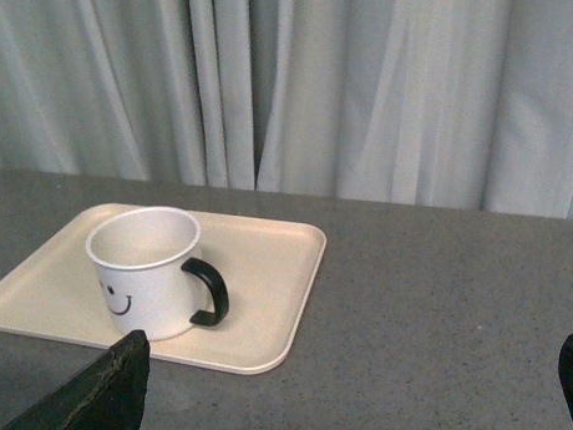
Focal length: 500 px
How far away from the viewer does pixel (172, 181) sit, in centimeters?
73.9 centimeters.
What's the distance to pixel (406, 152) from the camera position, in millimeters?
596 millimeters.
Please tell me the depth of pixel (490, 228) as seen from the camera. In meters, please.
0.590 meters.
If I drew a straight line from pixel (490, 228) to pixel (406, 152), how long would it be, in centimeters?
13.8 centimeters.
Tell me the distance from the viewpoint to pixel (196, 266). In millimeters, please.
414 millimeters.
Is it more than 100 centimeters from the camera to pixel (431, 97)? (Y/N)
N.
